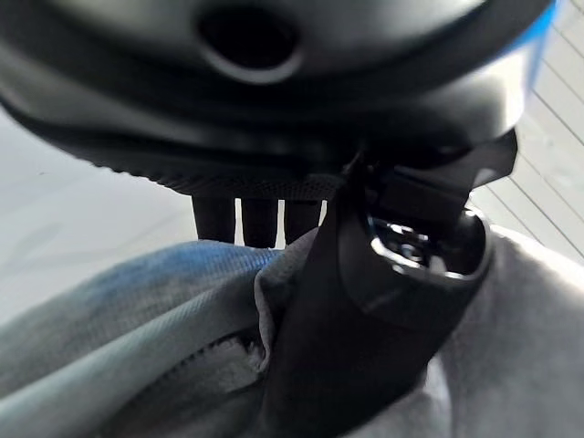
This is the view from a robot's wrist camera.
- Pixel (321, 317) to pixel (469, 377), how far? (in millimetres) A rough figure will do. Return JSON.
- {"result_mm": 41}
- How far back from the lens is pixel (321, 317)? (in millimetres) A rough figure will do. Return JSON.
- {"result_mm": 74}
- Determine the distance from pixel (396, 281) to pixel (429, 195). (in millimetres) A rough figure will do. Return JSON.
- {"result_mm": 24}
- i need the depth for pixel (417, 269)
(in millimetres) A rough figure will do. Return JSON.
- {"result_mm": 60}
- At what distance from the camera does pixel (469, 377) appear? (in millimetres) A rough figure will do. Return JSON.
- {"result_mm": 71}
